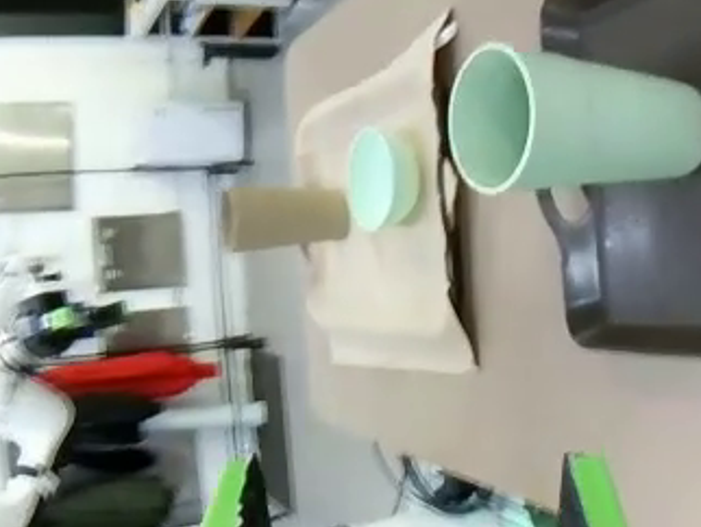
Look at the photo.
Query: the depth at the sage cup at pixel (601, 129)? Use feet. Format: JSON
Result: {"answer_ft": 1.4}
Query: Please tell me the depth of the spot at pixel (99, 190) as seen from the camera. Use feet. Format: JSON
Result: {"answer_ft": 14.9}
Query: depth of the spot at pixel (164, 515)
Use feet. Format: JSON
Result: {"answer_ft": 13.5}
